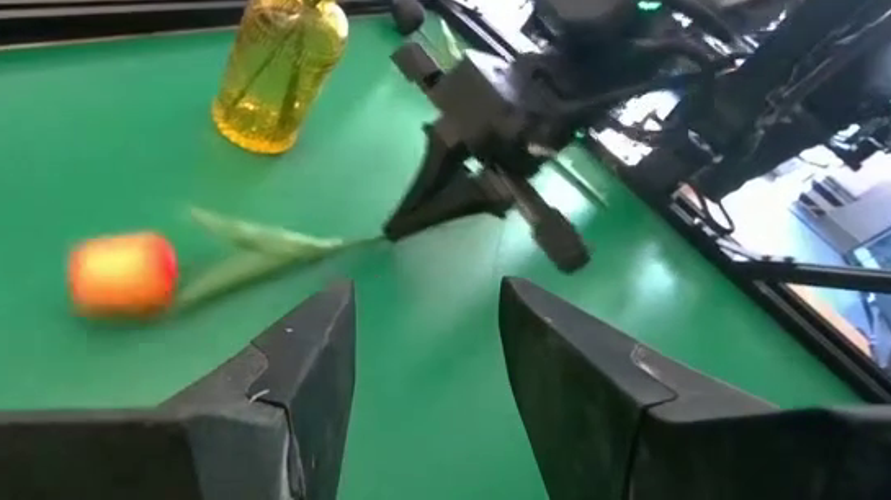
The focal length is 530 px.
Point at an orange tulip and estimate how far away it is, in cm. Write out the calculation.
Position in the image: (121, 265)
Edges: (123, 236), (123, 314)
Apparent size = 314 − 236 = 78 px
Physical size ≈ 3.6 cm
Distance from the camera = focal length × physical size ÷ apparent size = 530 × 3.6 ÷ 78 = 24.5 cm
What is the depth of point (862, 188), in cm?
370.6
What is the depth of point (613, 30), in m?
0.240
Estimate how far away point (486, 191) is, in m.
0.317
